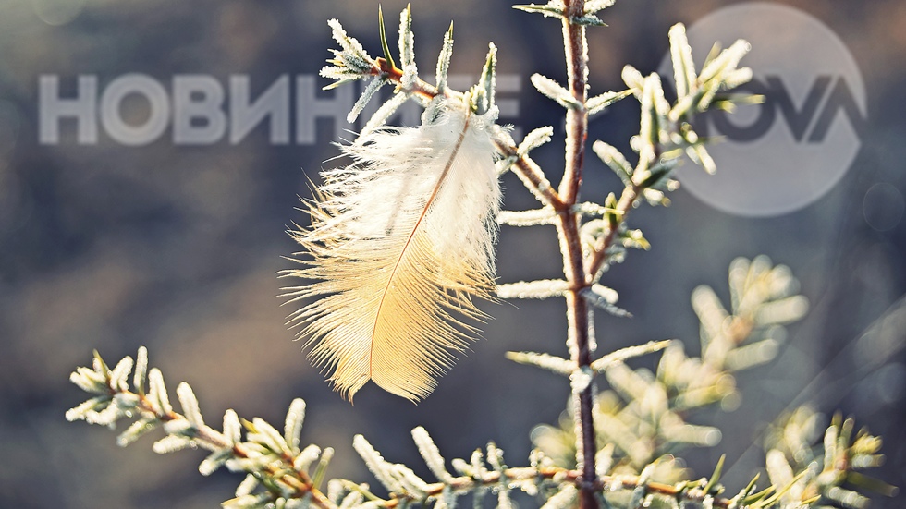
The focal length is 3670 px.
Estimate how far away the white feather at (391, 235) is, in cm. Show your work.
Opposite edges: (393, 126), (393, 394)
True span ~ 4.1 cm
Apparent span = 394 - 126 = 268 px
Distance from the camera = focal length * true span / apparent span = 3670 * 4.1 / 268 = 56.1 cm
